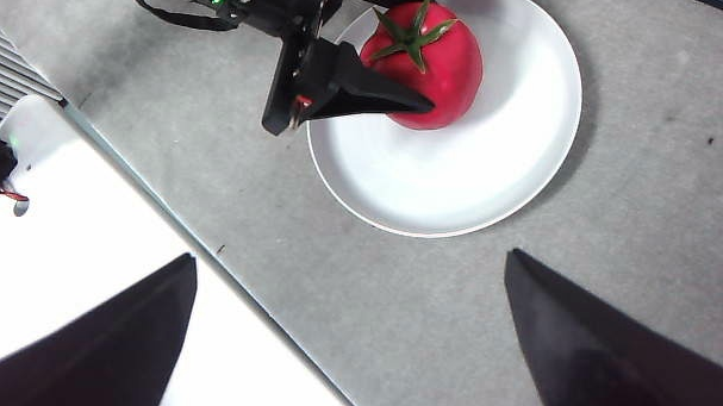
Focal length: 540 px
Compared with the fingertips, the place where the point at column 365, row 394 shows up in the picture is lower.
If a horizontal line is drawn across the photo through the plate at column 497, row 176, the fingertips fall below it.
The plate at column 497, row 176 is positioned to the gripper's right.
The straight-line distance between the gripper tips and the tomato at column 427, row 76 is 21.0cm.
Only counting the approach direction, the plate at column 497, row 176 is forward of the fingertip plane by 20.8cm.
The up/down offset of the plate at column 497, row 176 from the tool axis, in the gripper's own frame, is 7.5cm down.
